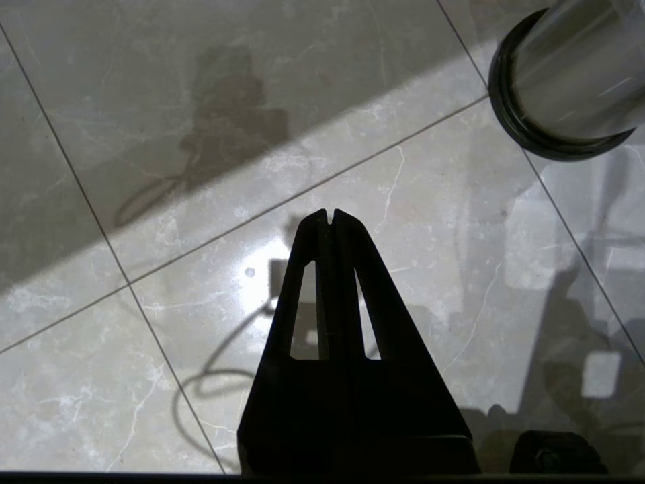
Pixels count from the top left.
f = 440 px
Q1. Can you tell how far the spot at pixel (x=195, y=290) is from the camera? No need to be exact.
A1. 62 cm

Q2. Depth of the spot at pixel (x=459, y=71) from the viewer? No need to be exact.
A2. 68 cm

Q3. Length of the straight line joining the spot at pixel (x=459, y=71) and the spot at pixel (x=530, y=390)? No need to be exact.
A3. 48 cm

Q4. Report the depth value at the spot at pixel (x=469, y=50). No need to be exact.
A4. 68 cm

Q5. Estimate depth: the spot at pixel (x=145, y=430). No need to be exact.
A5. 60 cm

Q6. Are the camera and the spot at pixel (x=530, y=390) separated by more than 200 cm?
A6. No

